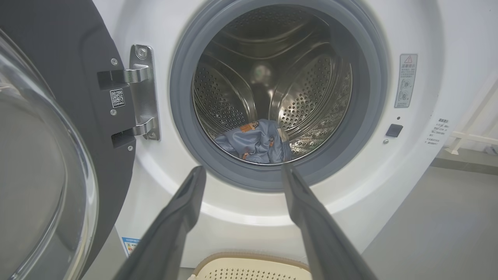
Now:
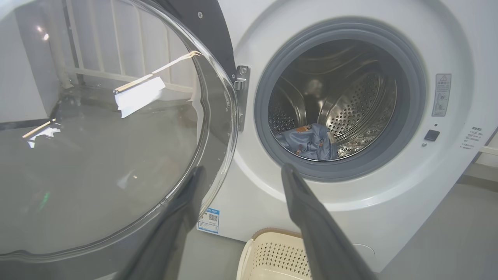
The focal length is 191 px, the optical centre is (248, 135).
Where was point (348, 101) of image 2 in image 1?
[300, 89]
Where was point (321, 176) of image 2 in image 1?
[272, 186]
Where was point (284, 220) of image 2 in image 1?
[232, 241]
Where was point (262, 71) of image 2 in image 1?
[172, 52]
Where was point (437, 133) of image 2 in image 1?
[400, 127]
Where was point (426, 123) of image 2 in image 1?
[388, 116]
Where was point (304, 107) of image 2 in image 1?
[252, 98]
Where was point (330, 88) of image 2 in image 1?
[280, 75]
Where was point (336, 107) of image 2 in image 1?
[288, 97]
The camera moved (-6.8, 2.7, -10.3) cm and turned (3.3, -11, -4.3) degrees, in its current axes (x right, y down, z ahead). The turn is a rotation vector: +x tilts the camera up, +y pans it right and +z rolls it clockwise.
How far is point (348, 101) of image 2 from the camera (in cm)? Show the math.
In image 1: (300, 89)
Lens distortion: small
With the camera's turn undone = (300, 89) rotated by (-3.3, 11, 4.3) degrees = (344, 103)
Parallax in x = 344 - 348 = -4 px, too small to triangulate
Depth ≈ 63.4 cm
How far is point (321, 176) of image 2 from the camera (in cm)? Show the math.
In image 1: (272, 186)
Lens distortion: small
With the camera's turn undone = (272, 186) rotated by (-3.3, 11, 4.3) degrees = (307, 204)
Parallax in y = 204 - 176 = 28 px
Pixels from centre = 204 - 135 = 69 px
Depth = (focal length × move down - pixels from centre × move ahead) / parallax = (191 × 2.7 - 69 × (-10.3)) / 28 = (515.7 - (-710.7)) / 28 = 1226.4 / 28 = 43.8 cm
